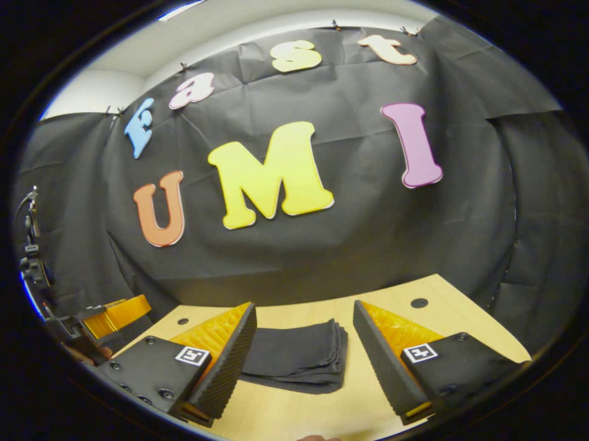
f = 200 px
Input: How much distance separates the camera from pixel x=224, y=128?
A: 14.1 inches B: 35.7 inches C: 22.4 inches
Output: C: 22.4 inches
Input: So how far is pixel x=234, y=275 from pixel x=219, y=350?
A: 54.7 inches B: 36.1 inches C: 23.8 inches
Output: C: 23.8 inches
Input: How far do you reckon pixel x=318, y=370 is from pixel x=224, y=128?
A: 4.9 inches B: 9.2 inches C: 17.2 inches D: 32.1 inches
Output: D: 32.1 inches
Input: What's the range from the camera to pixel x=381, y=285?
A: 46.7 inches B: 24.0 inches
Output: B: 24.0 inches
Input: What is the Euclidean distance between pixel x=381, y=285 and pixel x=453, y=224?
A: 14.4 inches B: 30.4 inches C: 6.8 inches
Output: A: 14.4 inches
